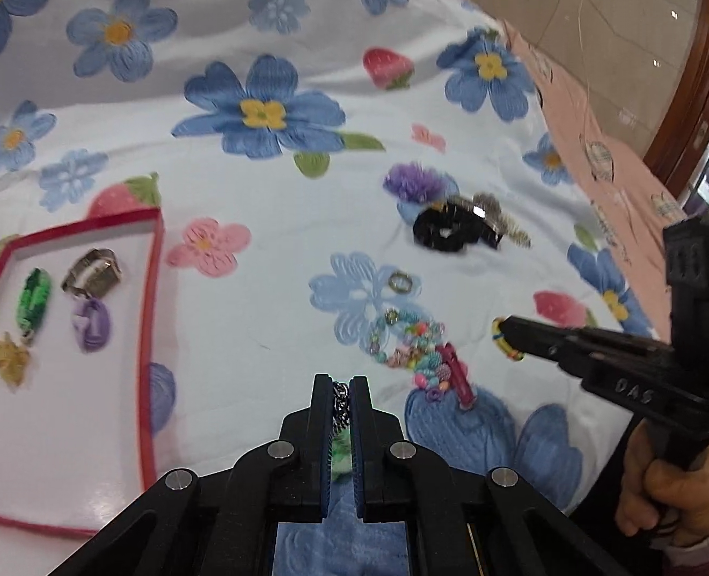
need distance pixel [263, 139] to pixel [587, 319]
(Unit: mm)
503 mm
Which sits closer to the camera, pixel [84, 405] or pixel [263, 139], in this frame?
pixel [84, 405]
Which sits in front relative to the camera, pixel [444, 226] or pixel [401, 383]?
pixel [401, 383]
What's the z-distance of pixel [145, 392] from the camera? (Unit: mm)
174 mm
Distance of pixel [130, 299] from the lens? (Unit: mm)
236 mm
